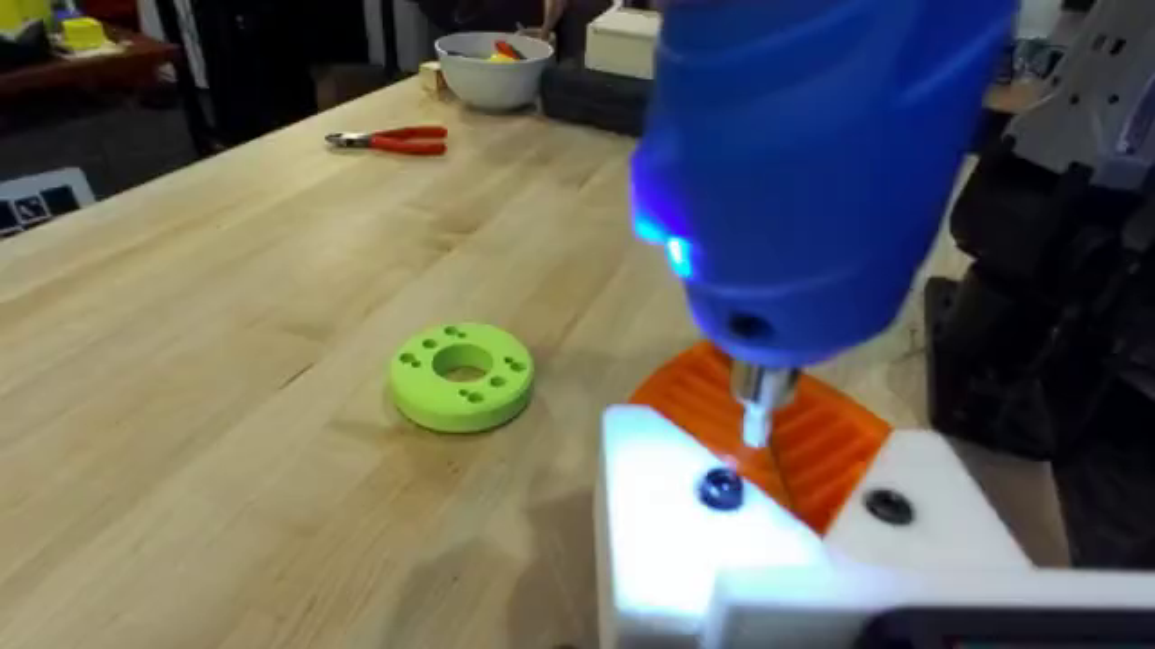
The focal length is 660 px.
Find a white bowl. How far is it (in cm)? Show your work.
Pixel: (491, 73)
Edge pixels: (441, 68), (542, 73)
Size in pixels = √((542 - 441)² + (73 - 68)²) = 101 px
Physical size ≈ 12.6 cm
Depth = focal length × physical size / size in pixels = 660 × 12.6 / 101 = 82.3 cm
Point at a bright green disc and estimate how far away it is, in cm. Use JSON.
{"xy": [459, 375], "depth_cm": 42.6}
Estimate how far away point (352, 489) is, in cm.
35.0
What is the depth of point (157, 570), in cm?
30.5
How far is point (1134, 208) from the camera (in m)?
0.345
